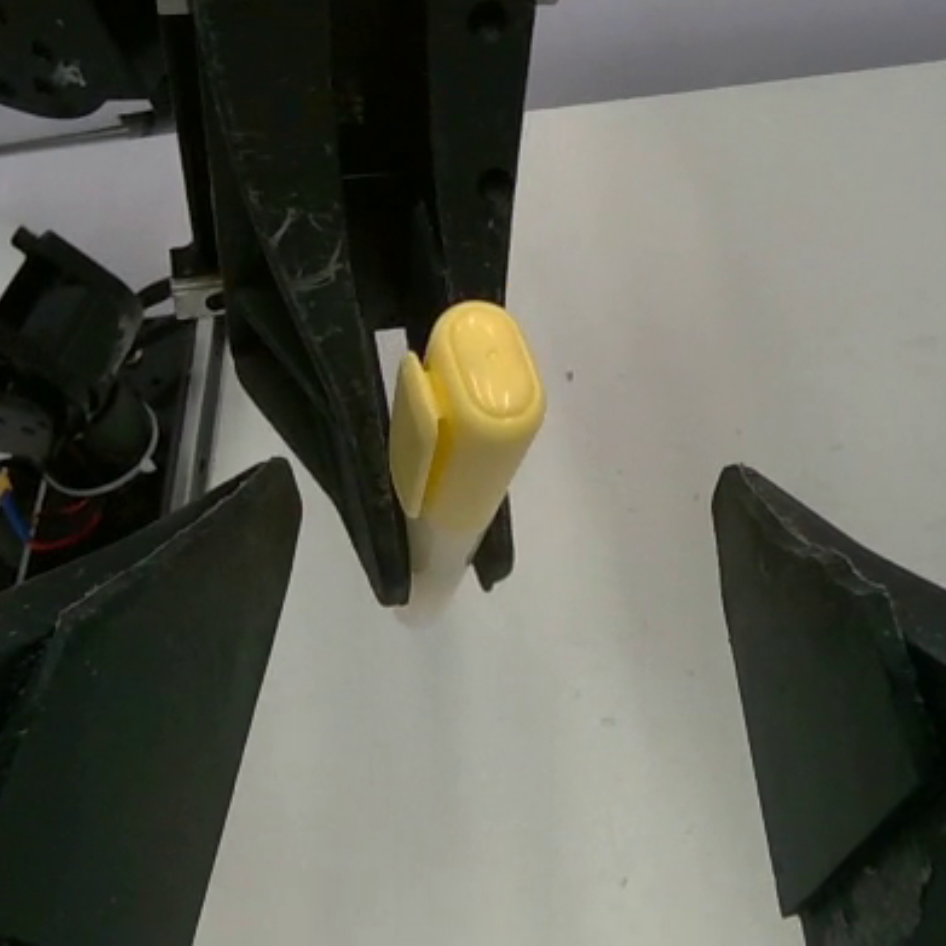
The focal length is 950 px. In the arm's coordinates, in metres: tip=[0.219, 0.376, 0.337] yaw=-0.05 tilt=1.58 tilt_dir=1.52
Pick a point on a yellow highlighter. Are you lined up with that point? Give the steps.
Yellow highlighter: at (465, 419)
Spot straight below the gripper: (504, 484)
Gap right in the picture ≈ -0.004 m
Gap up in the picture ≈ -0.001 m
Picture right, in the arm's axes = (cos(yaw), sin(yaw)) = (cos(-0.05), sin(-0.05)) = (0.999, -0.050)
Picture up, in the arm's axes = (-sin(yaw), cos(yaw)) = (0.050, 0.999)
Move = gap right · picture right + gap up · picture up = -0.004 · (0.999, -0.050) + (-0.001) · (0.050, 0.999) = (-0.004, -0.001) m
Goal = tip + move = (0.219, 0.376) + (-0.004, -0.001) = (0.215, 0.375) m
Length of the move = √((-0.004)² + (-0.001)²) = 0.004 m
Lined up (within 0.02 m)? 0.004 < 0.02, so yes
